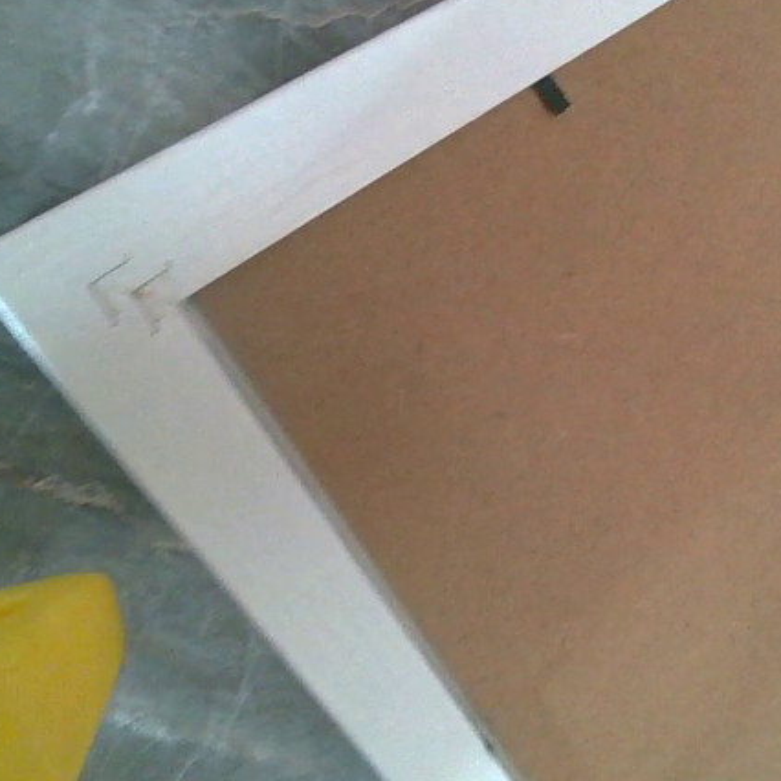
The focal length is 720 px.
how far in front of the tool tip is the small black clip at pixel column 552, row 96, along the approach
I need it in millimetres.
78mm.

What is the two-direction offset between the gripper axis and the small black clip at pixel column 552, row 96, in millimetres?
Right by 15mm, then up by 54mm.

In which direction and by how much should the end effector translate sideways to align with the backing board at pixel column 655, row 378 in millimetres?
Right by 42mm.

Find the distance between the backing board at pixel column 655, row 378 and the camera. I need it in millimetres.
165mm.

